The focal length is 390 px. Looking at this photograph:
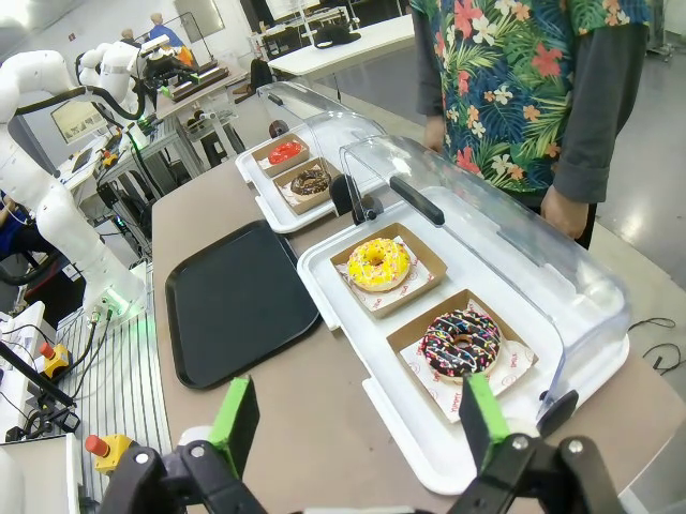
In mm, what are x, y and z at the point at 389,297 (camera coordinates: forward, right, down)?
(552, 66, 46)

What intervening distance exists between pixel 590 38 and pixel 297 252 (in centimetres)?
59.2

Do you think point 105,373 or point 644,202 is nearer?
point 105,373

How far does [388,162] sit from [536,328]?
0.973 feet

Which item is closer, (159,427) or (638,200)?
(159,427)

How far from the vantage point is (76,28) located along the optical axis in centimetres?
375.6

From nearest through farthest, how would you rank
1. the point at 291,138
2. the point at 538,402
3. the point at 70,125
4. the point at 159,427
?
the point at 538,402 → the point at 159,427 → the point at 291,138 → the point at 70,125

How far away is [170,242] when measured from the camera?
2.873 ft

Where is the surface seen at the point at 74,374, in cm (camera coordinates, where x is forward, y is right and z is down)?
(86.1, -74.6, 30.3)

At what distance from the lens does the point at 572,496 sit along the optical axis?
0.087 m

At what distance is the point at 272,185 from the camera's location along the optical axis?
89.0 centimetres

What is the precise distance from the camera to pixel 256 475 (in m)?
0.424

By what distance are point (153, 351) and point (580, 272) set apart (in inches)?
35.44

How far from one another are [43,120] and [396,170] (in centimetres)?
608.3

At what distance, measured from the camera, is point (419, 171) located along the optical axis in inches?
18.92

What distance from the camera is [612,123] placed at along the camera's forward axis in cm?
41.8

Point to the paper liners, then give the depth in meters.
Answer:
(513, 369), 0.411 meters

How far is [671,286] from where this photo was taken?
1.146m
